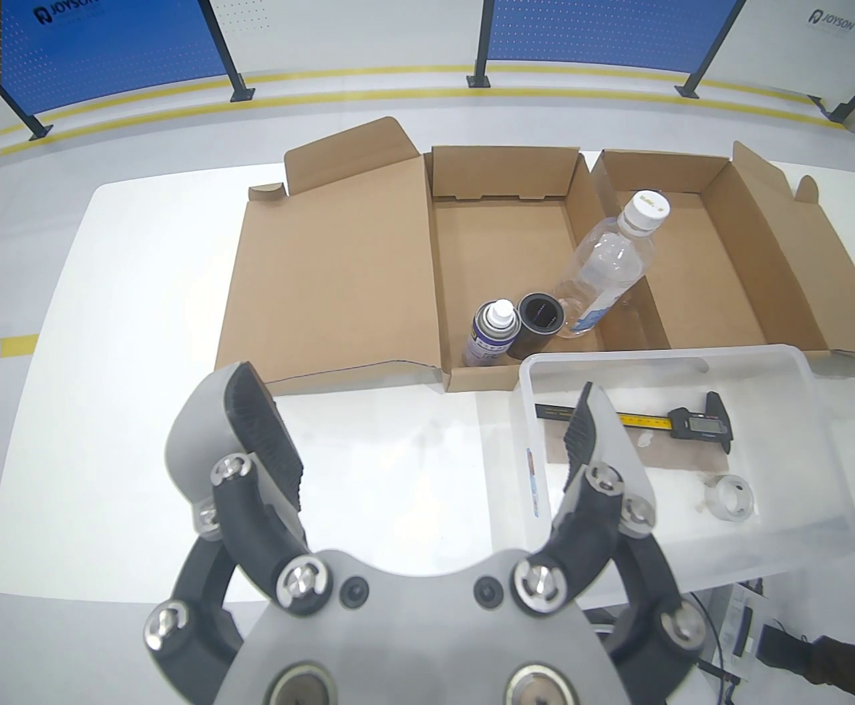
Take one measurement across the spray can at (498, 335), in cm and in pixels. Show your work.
Actual size ≈ 4.0 cm
Edges: (472, 328), (513, 340)
Size in pixels = sqrt((513 - 472)^2 + (340 - 328)^2) = 43 px
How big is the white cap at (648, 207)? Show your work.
Actual size ≈ 3.5 cm
Edges: (628, 228), (661, 195)
Size in pixels = sqrt((661 - 628)^2 + (228 - 195)^2) = 47 px
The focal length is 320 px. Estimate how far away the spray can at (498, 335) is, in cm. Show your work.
Distance from the camera = focal length * actual size / size in pixels = 320 * 4.0 / 43 = 29.8 cm
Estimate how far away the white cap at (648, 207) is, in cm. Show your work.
Distance from the camera = focal length * actual size / size in pixels = 320 * 3.5 / 47 = 23.8 cm
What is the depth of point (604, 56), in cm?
185.8
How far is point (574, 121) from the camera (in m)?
1.819
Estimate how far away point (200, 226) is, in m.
0.457
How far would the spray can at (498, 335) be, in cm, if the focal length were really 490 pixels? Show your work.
Distance from the camera = focal length * actual size / size in pixels = 490 * 4.0 / 43 = 45.6 cm
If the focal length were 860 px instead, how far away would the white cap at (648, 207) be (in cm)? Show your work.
Distance from the camera = focal length * actual size / size in pixels = 860 * 3.5 / 47 = 64.0 cm
